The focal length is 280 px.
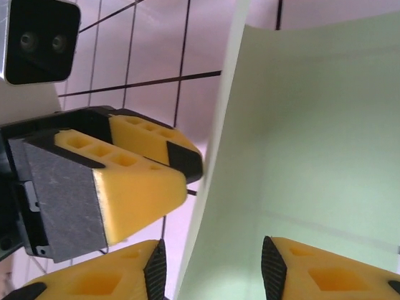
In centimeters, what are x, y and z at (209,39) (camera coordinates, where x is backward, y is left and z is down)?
(-23.9, -0.8, -9.3)

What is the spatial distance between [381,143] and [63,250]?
0.163 metres

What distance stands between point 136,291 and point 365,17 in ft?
0.567

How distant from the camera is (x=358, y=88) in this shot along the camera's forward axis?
5.98 inches

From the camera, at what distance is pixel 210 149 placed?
217mm

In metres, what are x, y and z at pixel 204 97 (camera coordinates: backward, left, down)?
(-0.238, -0.004, -0.044)

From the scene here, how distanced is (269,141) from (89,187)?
0.120 meters

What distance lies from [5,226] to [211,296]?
0.489ft

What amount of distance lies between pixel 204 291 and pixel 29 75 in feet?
0.623

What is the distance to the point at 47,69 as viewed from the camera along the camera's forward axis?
0.144 meters

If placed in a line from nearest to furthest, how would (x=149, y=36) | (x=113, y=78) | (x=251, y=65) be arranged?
(x=251, y=65) → (x=149, y=36) → (x=113, y=78)

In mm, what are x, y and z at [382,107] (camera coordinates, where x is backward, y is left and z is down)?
(-143, -95, -22)

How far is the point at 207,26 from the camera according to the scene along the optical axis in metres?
0.242

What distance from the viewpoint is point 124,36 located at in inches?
13.64

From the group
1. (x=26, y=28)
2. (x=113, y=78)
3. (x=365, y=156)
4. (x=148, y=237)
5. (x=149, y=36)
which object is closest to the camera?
(x=26, y=28)

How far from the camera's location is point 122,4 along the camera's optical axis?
1.172 ft

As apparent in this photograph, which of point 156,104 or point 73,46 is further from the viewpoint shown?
point 156,104

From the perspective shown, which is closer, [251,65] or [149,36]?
[251,65]

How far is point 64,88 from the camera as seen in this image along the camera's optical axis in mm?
483

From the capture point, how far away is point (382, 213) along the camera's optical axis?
0.140 metres

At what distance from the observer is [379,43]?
0.146 meters

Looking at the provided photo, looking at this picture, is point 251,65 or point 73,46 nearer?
point 73,46

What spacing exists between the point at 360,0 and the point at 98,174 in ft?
0.542
